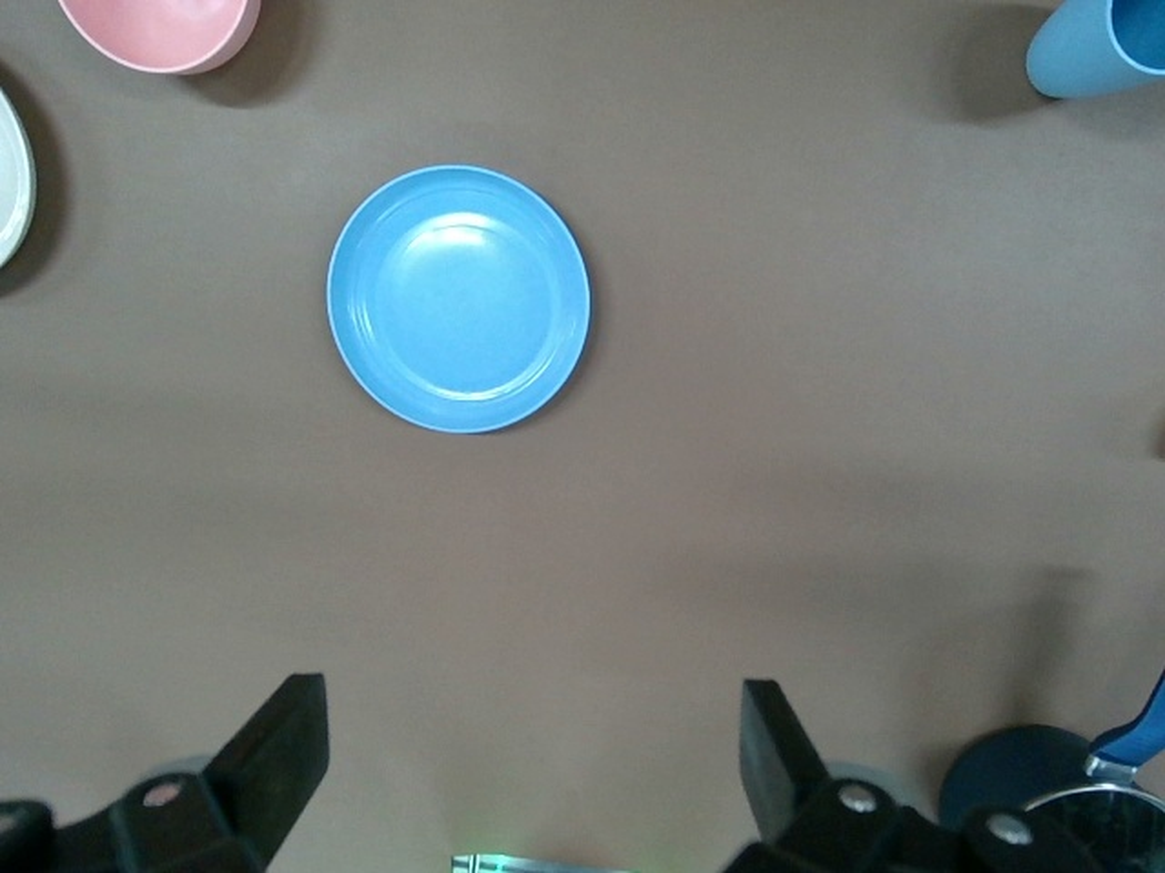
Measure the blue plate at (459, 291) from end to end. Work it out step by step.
Physical size ≈ 20.0 cm
Edges: (458, 166), (458, 431)
Apparent size = 431 − 166 = 265 px
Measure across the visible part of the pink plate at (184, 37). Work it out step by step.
Physical size ≈ 10.7 cm
Edges: (84, 37), (248, 37)
Apparent size = 248 − 84 = 164 px
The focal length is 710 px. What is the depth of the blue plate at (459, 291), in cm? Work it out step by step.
Depth = focal length × physical size ÷ apparent size = 710 × 20.0 ÷ 265 = 53.6 cm
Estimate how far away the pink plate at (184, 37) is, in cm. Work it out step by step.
Depth = focal length × physical size ÷ apparent size = 710 × 10.7 ÷ 164 = 46.3 cm
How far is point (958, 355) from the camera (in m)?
0.544
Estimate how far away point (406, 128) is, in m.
0.523
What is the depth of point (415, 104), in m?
0.519
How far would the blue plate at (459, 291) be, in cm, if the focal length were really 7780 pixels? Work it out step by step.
Depth = focal length × physical size ÷ apparent size = 7780 × 20.0 ÷ 265 = 587.2 cm
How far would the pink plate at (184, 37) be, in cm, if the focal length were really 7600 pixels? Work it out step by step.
Depth = focal length × physical size ÷ apparent size = 7600 × 10.7 ÷ 164 = 495.9 cm
